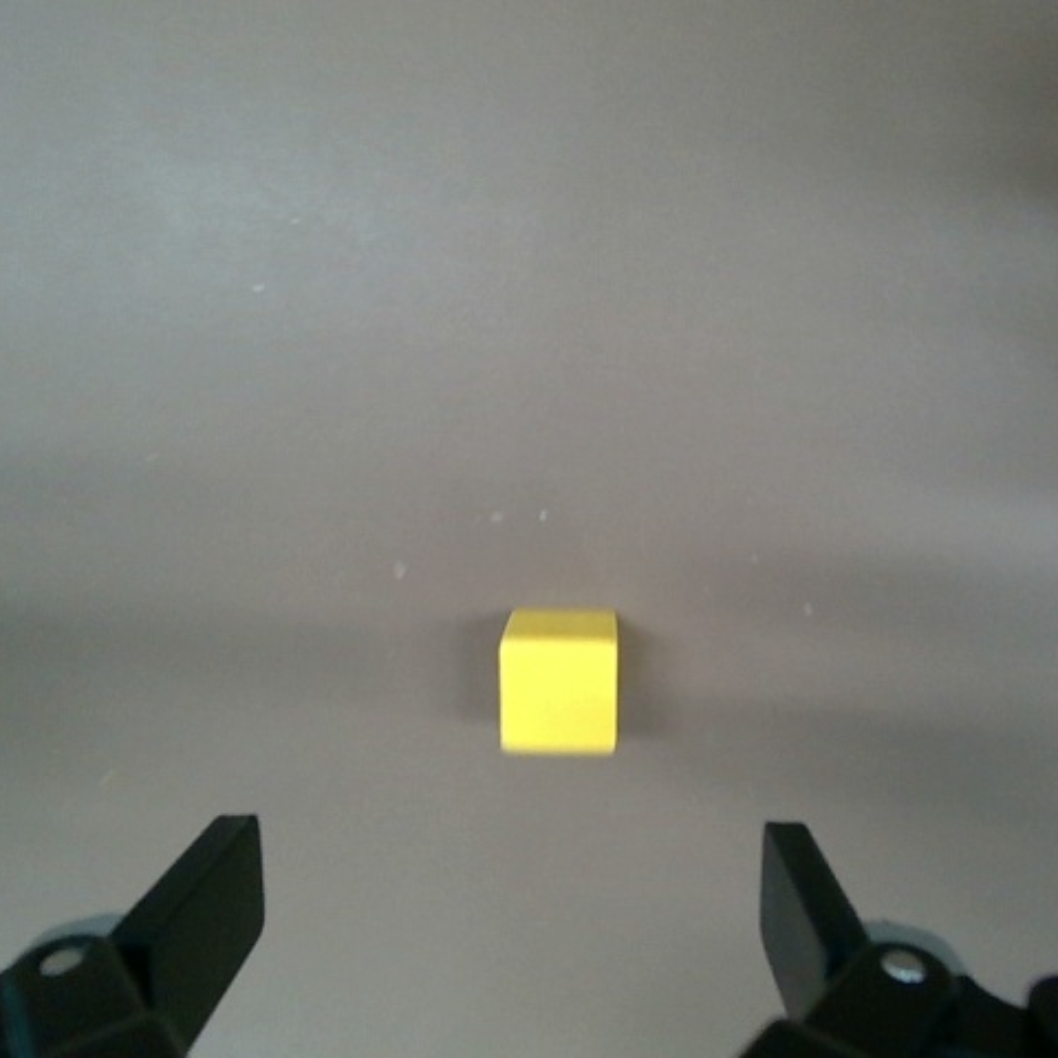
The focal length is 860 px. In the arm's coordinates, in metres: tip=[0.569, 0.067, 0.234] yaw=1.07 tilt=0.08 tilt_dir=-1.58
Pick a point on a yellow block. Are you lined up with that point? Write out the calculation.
Yellow block: at (558, 660)
Spot straight below the gripper: (583, 582)
Offset right in the image ≈ -0.009 m
Offset up in the image ≈ -0.024 m
Image right, in the arm's axes = (cos(yaw), sin(yaw)) = (cos(1.07), sin(1.07)) = (0.480, 0.877)
Image up, in the arm's axes = (-sin(yaw), cos(yaw)) = (-0.877, 0.480)
Move = offset right × image right + offset up × image up = -0.009 × (0.480, 0.877) + (-0.024) × (-0.877, 0.480) = (0.017, -0.019) m
New position = tip + move = (0.569, 0.067) + (0.017, -0.019) = (0.586, 0.048) m
Length of the move = √(0.017² + (-0.019)²) = 0.025 m
Lined up (within 0.02 m)? 0.025 ≥ 0.02, so no
